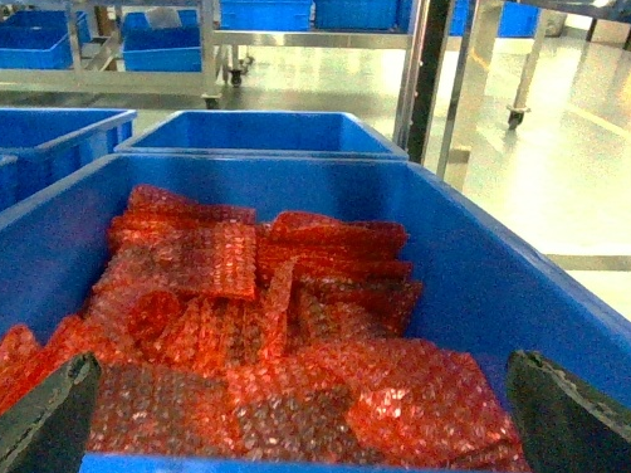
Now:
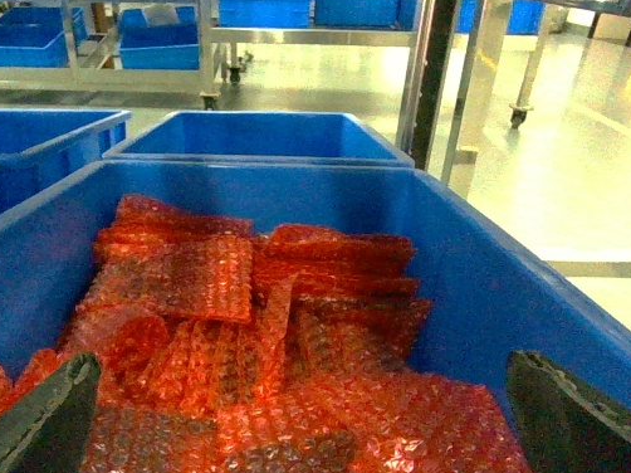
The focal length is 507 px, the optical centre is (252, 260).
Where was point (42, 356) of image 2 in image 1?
[69, 321]
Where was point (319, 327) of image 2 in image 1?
[319, 306]
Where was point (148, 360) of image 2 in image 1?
[163, 329]
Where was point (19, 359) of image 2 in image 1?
[45, 327]
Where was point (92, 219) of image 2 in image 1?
[105, 208]
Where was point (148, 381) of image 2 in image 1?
[163, 347]
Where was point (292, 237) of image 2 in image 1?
[293, 223]
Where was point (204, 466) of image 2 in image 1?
[215, 415]
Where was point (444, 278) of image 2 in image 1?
[434, 260]
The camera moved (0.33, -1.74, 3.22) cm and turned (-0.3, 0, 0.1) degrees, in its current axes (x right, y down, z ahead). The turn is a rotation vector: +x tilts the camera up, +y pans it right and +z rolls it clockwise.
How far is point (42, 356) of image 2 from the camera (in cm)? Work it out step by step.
Same point in image 1: (69, 321)
Lens distortion: small
Corrected for the turn = (69, 321) rotated by (0.3, 0, -0.1) degrees = (69, 319)
Parallax in y = 319 − 356 = -37 px
Pixels from centre = 319 − 260 = 59 px
Depth = (focal length × move down − pixels from centre × move ahead) / parallax = (507 × (-1.74) − 59 × 3.22) / (-37) = (-882.18 − 189.98) / (-37) = -1072.16 / (-37) = 29.0 cm
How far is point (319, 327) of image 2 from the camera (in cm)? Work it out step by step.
Same point in image 1: (319, 306)
Lens distortion: small
Corrected for the turn = (319, 306) rotated by (0.3, 0, -0.1) degrees = (319, 303)
Parallax in y = 303 − 327 = -24 px
Pixels from centre = 303 − 260 = 43 px
Depth = (focal length × move down − pixels from centre × move ahead) / parallax = (507 × (-1.74) − 43 × 3.22) / (-24) = (-882.18 − 138.46) / (-24) = -1020.64 / (-24) = 42.5 cm
